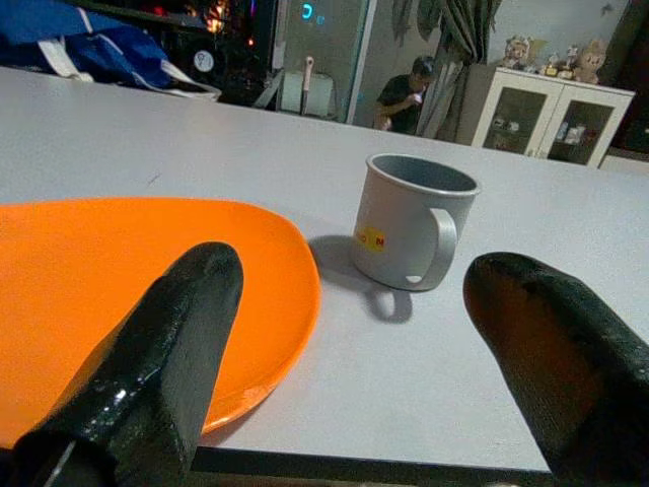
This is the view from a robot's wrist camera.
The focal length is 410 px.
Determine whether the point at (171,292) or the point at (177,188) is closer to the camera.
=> The point at (171,292) is in front.
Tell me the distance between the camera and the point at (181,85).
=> It's roughly 88.6 centimetres from the lens.
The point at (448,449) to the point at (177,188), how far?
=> My estimate is 31.5 centimetres.
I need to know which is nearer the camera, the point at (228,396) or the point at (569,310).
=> I'd say the point at (569,310).
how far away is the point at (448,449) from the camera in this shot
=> Around 18.4 centimetres.
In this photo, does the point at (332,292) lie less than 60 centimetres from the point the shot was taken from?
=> Yes.
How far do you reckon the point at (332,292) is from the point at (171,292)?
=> About 21.3 centimetres.
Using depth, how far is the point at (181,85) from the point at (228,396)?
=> Estimated: 86.1 centimetres.
